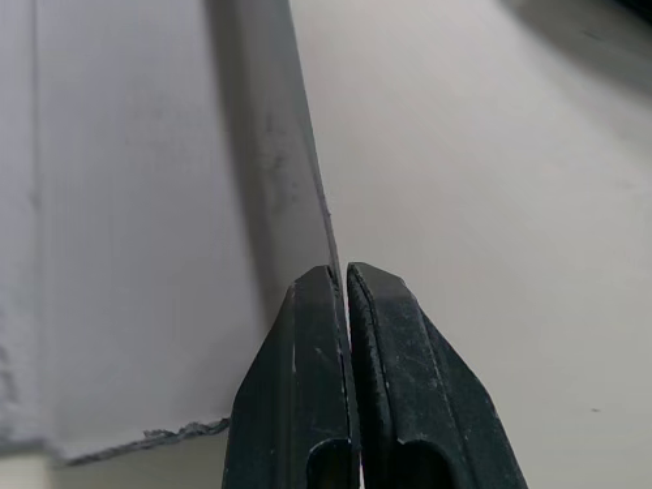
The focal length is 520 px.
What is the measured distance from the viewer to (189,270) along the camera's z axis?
0.373 feet

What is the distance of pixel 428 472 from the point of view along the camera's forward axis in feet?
0.198

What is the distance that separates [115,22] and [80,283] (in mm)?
73

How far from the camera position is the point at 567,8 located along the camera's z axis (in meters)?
0.142

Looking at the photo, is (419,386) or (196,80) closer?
(419,386)

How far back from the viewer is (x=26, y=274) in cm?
11.1

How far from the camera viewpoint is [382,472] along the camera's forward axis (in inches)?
2.44

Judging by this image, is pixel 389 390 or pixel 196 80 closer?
pixel 389 390

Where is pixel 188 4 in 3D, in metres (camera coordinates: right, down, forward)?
(-0.038, -0.066, 0.137)

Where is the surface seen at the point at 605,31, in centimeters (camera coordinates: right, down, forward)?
(7.4, -5.7, 14.0)

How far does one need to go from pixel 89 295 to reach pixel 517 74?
12.0 cm

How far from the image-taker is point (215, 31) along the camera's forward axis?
135 millimetres

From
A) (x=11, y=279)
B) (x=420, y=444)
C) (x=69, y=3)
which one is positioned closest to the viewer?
(x=420, y=444)

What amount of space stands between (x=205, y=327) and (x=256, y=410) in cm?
4.9

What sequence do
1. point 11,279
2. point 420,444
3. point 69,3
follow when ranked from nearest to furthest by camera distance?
point 420,444
point 11,279
point 69,3

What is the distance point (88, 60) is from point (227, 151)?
4.8 cm

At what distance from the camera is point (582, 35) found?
140 millimetres

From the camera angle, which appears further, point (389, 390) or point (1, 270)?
point (1, 270)

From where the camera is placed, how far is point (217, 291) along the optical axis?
11.2cm

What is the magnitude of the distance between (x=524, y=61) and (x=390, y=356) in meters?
0.104

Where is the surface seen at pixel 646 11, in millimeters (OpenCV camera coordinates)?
(84, -61, 138)

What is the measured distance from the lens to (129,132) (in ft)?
0.408

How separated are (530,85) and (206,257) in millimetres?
94
